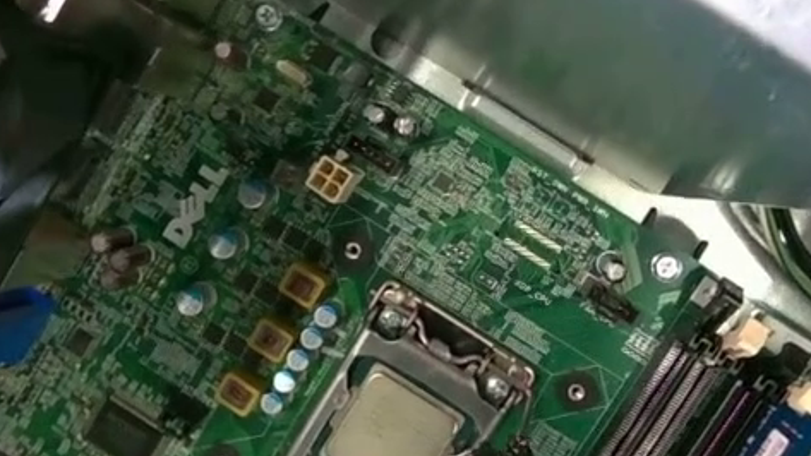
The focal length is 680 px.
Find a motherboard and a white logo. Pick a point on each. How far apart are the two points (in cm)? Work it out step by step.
Motherboard: at (330, 287), depth ≈ 19.4 cm
White logo: at (192, 206), depth ≈ 19.7 cm
Difference in the image plane ≈ 4.7 cm
Depth difference = 19.7 − 19.4 = 0.3 cm
Straight-line distance = √(difference in the image plane² + depth difference²) = √(4.7² + 0.3²) = 4.7 cm
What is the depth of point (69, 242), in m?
0.186
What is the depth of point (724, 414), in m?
0.185
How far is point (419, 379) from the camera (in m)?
0.191
